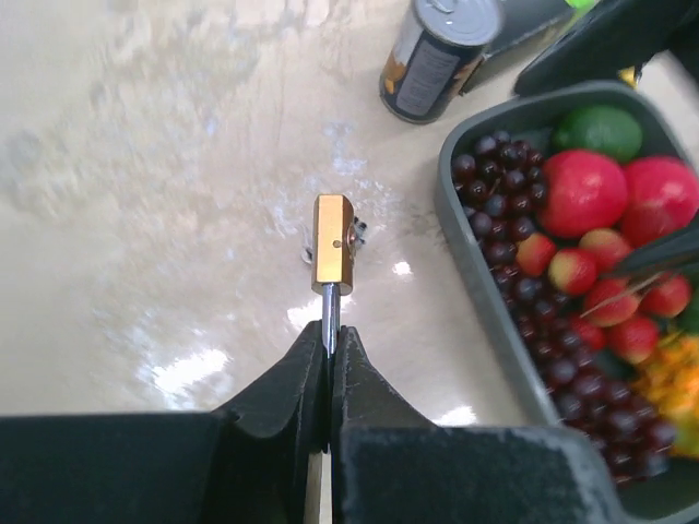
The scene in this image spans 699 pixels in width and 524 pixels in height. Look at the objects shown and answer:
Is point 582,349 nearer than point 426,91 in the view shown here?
Yes

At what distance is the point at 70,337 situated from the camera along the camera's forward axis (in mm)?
312

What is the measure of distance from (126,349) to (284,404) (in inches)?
11.34

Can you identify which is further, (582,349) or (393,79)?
(393,79)

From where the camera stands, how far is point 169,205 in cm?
35.0

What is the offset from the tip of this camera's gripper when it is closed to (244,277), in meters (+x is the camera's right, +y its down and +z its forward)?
(-0.084, -0.014, 0.200)

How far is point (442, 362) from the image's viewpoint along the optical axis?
14.39 inches

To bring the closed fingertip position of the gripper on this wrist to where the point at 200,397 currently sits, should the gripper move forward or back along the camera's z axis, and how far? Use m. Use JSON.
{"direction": "forward", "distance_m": 0.171}

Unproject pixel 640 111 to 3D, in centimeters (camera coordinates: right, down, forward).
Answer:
(27.7, -15.0, 41.0)

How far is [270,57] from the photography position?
405 mm

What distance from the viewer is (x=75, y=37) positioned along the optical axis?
0.37m

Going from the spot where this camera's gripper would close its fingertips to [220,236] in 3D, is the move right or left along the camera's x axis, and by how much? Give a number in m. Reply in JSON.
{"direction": "left", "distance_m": 0.105}

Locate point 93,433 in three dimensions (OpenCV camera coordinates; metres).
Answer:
(-0.020, 0.013, 0.032)

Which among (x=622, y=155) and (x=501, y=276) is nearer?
(x=501, y=276)

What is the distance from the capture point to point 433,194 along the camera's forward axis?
1.325 feet

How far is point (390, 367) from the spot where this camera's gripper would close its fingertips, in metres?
0.22

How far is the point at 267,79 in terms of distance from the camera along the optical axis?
0.40 m

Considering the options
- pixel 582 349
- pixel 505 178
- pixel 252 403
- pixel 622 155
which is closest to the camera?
pixel 252 403

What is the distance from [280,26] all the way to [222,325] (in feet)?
0.97

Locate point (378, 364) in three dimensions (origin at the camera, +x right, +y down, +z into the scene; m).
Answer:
(0.018, 0.082, 0.354)

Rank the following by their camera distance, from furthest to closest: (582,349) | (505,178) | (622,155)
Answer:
(622,155) > (505,178) > (582,349)

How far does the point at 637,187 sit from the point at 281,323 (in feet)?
1.09

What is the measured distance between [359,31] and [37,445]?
47.7cm

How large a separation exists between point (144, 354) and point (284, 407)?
28.4 centimetres

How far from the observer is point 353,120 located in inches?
15.99

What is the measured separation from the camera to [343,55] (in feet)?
1.39

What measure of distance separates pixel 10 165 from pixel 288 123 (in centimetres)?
22.5
